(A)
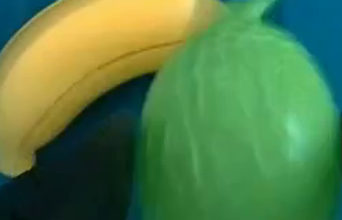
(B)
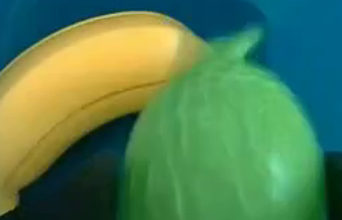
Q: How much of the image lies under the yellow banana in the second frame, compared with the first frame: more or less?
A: less
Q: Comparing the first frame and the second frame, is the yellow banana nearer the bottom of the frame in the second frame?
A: yes
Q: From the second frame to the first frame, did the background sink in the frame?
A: no
